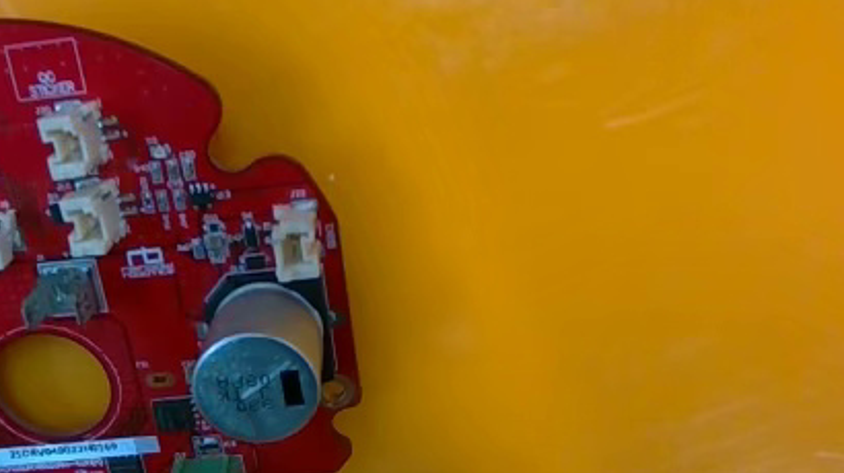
Q: To find the red board at pixel (155, 126) in a copy of this photo flipped top-to-bottom, should you look on the right or left?
A: Left
Q: Pushing it away from the image centre, which direction does the grey capacitor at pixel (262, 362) go: right or left?
A: Left
Q: If the arm reached for the image centre instead of the grey capacitor, which way would it be off from the grey capacitor, right or left?
A: Right
Q: To push the red board at pixel (155, 126) off the nearer of the photo's left and right edges, which side of it do I poke, left or right?
A: Right
